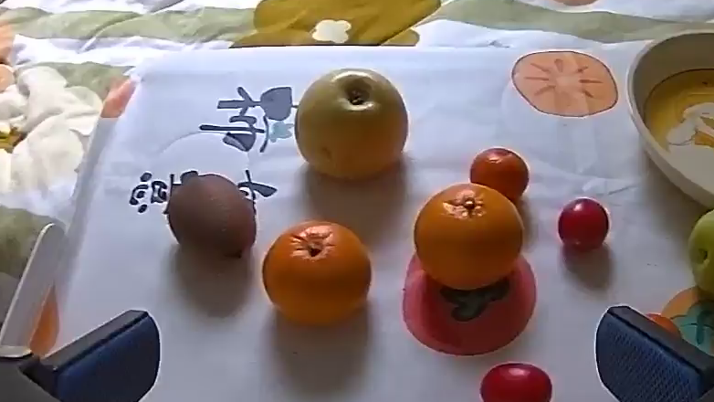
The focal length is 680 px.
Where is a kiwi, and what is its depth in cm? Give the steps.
Location: (207, 214)
Opposite edges: (168, 202), (256, 223)
Span in the image = √((256 - 168)² + (223 - 202)²) = 90 px
Real span ≈ 5.5 cm
Distance from the camera = focal length · real span / span in the image = 680 · 5.5 / 90 = 41.6 cm
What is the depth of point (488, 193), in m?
0.374
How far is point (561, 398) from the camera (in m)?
0.333
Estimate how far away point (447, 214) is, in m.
0.365
